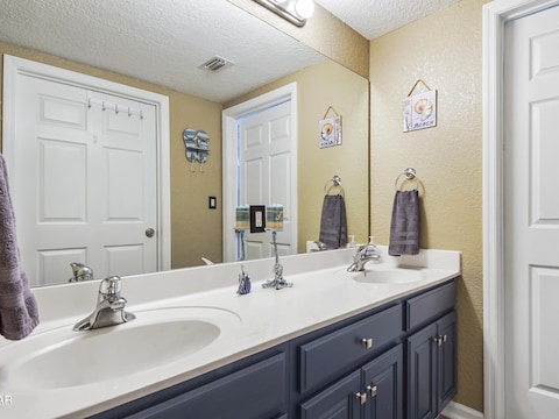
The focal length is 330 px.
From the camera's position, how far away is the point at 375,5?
1.66 meters

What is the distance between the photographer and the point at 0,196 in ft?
1.93

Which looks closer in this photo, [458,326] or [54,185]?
[54,185]

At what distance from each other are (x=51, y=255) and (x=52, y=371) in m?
0.36

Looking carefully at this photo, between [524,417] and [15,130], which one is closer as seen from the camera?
[15,130]

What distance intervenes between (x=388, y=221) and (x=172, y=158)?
1.25 meters

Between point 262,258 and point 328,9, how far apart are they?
137 centimetres

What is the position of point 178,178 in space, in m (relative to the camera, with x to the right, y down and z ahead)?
(-0.37, -0.11, 1.26)

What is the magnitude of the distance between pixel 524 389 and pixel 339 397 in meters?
1.07

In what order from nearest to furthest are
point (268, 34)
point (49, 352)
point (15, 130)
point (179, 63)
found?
point (49, 352) → point (15, 130) → point (179, 63) → point (268, 34)

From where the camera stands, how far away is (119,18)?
3.68 feet

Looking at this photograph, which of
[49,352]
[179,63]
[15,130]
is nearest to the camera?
[49,352]

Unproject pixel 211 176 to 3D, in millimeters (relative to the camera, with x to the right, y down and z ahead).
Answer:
(-268, -135, 1357)

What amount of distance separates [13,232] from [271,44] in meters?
1.31

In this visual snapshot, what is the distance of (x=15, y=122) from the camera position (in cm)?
97

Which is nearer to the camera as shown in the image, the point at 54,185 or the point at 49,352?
the point at 49,352

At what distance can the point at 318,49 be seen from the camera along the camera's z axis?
5.65 ft

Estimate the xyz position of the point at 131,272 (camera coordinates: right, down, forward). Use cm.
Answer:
(-48, 21, 113)

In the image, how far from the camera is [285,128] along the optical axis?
162 centimetres

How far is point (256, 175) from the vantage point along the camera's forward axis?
4.92 ft

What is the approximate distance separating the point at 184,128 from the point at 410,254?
1.26 m

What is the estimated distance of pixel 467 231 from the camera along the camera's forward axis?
1.53 m

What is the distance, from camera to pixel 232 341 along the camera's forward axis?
2.54 feet
